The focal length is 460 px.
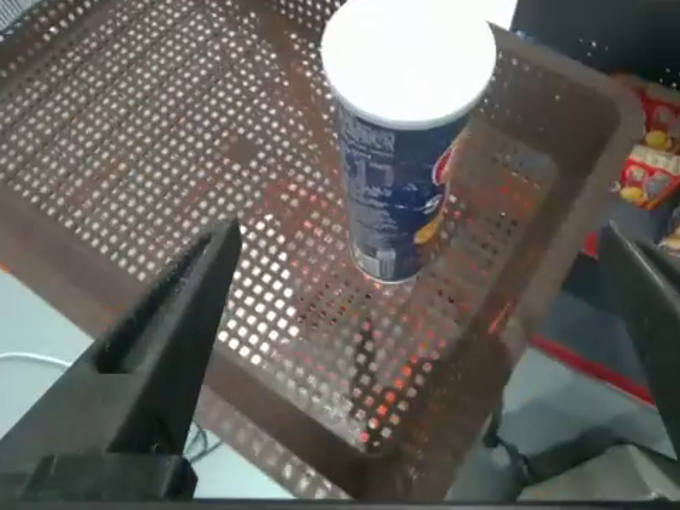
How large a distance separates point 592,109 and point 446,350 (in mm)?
220

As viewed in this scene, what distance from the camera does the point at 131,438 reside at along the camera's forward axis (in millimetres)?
77

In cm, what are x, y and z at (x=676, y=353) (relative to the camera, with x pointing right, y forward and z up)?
(6.8, 8.7, -2.0)

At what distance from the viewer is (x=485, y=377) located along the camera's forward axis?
266 mm

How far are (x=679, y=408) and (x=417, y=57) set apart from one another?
0.159m

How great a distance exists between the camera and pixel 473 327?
13.63 inches

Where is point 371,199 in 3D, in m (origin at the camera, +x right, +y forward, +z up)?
(0.018, 0.256, 0.031)

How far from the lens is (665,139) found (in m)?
0.673

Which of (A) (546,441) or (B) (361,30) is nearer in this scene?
(B) (361,30)

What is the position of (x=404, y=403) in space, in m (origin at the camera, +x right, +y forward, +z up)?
(0.048, 0.338, -0.109)

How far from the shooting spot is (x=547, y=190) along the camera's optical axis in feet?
1.224

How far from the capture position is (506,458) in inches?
46.32

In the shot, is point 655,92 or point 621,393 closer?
point 655,92

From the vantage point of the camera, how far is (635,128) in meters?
0.316

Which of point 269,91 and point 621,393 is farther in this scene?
point 621,393

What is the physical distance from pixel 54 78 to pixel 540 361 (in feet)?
4.051

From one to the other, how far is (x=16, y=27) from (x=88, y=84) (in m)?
0.073

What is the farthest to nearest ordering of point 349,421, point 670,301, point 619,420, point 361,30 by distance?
point 619,420 → point 349,421 → point 361,30 → point 670,301

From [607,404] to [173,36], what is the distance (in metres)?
1.314

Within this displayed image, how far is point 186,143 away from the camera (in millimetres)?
426

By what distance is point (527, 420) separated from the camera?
1.220m

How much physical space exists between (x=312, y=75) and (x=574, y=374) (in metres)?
1.163

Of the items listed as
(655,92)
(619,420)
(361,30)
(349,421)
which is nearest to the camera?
(361,30)
